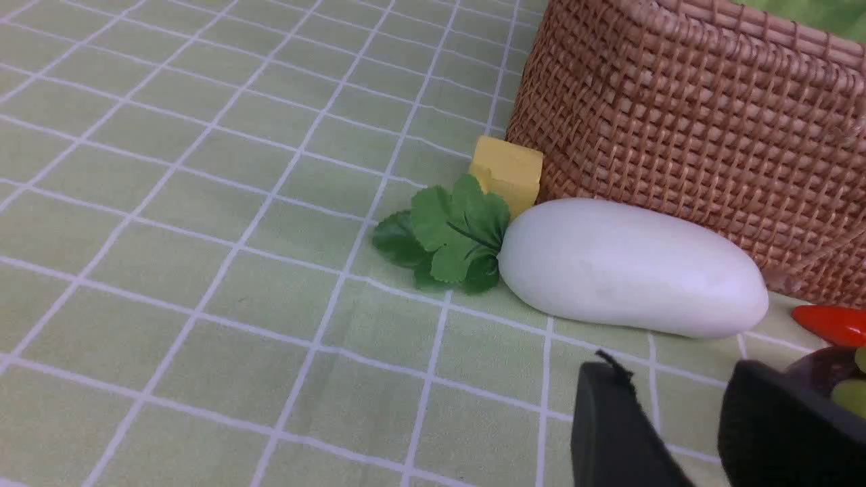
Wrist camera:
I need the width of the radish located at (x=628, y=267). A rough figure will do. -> Around 5 cm, I'd say.
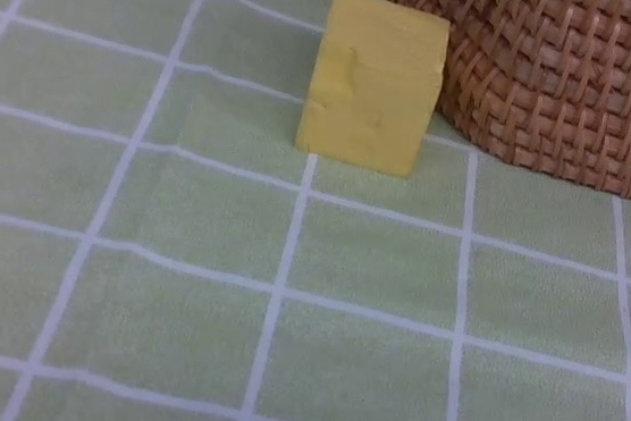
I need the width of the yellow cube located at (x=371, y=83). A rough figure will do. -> Around 3 cm, I'd say.
